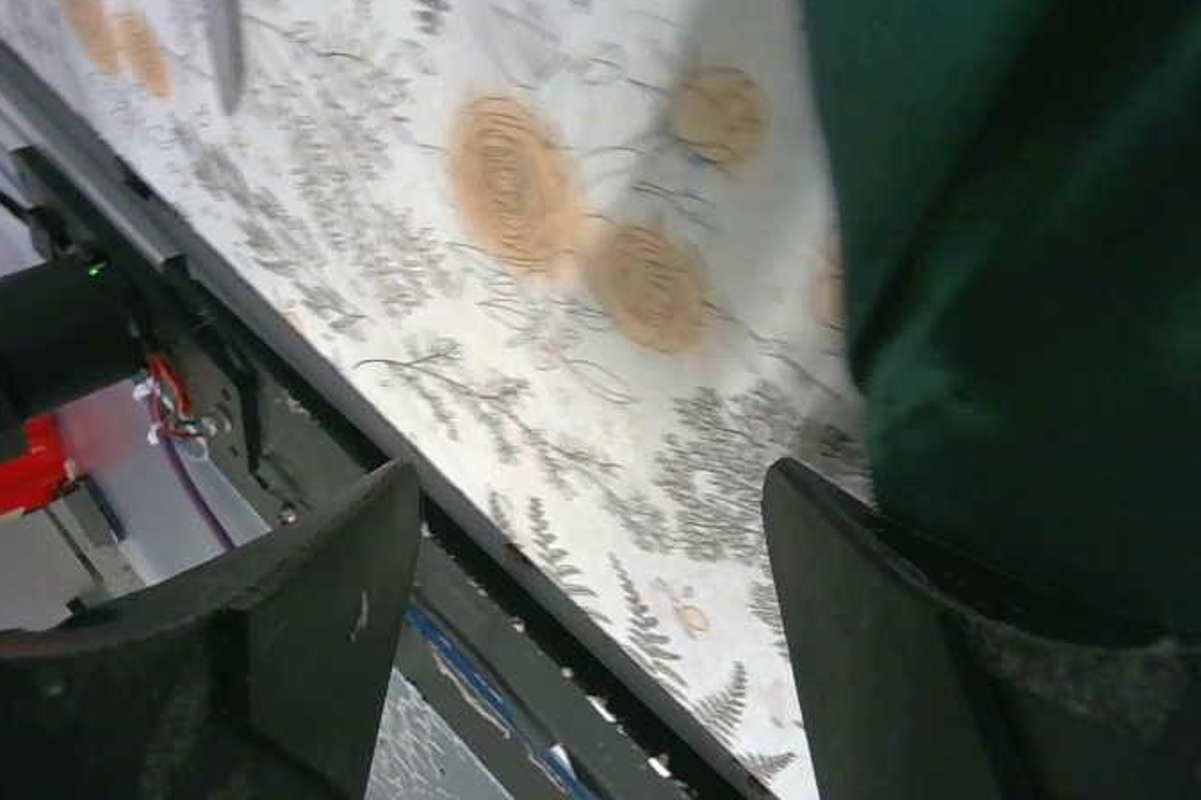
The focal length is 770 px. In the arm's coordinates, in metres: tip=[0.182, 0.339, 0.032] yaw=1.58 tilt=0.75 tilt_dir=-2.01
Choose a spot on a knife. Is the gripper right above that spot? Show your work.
Knife: at (228, 29)
Where the gripper would land: (680, 407)
Gap right in the picture ≈ -0.156 m
Gap up in the picture ≈ 0.063 m
Picture right, in the arm's axes = (cos(yaw), sin(yaw)) = (cos(1.58), sin(1.58)) = (-0.009, 1.000)
Picture up, in the arm's axes = (-sin(yaw), cos(yaw)) = (-1.000, -0.009)
Move = gap right × picture right + gap up × picture up = -0.156 × (-0.009, 1.000) + 0.063 × (-1.000, -0.009) = (-0.062, -0.157) m
New position = tip + move = (0.182, 0.339) + (-0.062, -0.157) = (0.120, 0.182) m
Length of the move = √((-0.062)² + (-0.157)²) = 0.169 m
Lined up (within 0.02 m)? 0.169 ≥ 0.02, so no
